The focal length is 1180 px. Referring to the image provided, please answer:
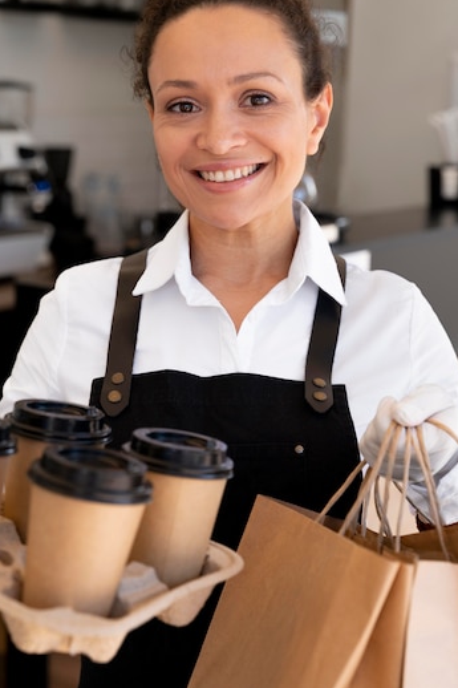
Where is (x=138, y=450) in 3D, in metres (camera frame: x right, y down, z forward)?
(-0.08, 0.09, 1.03)

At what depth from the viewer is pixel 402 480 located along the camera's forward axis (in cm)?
115

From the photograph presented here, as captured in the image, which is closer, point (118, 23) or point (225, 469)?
point (225, 469)

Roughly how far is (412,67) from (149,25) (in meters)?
4.95

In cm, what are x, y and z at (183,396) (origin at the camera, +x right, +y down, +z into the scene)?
(-5, 6, 139)

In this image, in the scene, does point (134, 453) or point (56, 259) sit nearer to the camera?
point (134, 453)

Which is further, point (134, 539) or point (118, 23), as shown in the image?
point (118, 23)

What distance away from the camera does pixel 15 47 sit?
547 cm

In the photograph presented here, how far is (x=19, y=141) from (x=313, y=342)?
3496 mm

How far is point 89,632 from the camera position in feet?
2.91

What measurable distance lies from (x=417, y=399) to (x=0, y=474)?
0.39m

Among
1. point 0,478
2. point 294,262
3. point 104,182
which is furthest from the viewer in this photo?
point 104,182

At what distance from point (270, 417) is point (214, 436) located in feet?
0.22

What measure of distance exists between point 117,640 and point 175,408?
1.61 ft

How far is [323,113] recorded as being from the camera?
1509 mm

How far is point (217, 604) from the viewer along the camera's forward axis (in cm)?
131

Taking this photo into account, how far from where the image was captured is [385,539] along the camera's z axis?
121 cm

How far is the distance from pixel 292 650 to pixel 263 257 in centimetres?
55

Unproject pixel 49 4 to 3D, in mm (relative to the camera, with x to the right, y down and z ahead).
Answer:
(-815, -1541, 5364)

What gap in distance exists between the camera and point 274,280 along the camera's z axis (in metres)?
1.46

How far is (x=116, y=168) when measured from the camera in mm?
6059

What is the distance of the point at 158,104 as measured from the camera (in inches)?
53.8

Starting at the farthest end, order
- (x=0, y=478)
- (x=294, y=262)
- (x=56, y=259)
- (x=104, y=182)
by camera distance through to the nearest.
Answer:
(x=104, y=182) > (x=56, y=259) > (x=294, y=262) > (x=0, y=478)
